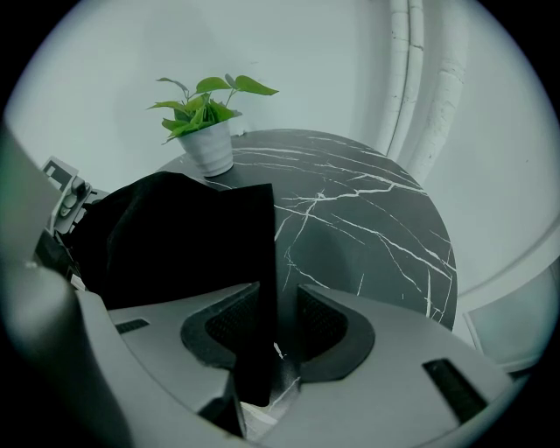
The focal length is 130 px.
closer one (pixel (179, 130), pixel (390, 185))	pixel (179, 130)
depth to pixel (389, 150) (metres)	0.40
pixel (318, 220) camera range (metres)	0.16
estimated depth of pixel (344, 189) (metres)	0.19
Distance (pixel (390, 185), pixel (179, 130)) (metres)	0.37
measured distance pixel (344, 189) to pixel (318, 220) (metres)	0.08
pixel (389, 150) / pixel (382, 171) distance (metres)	0.34
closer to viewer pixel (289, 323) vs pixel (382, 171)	pixel (289, 323)
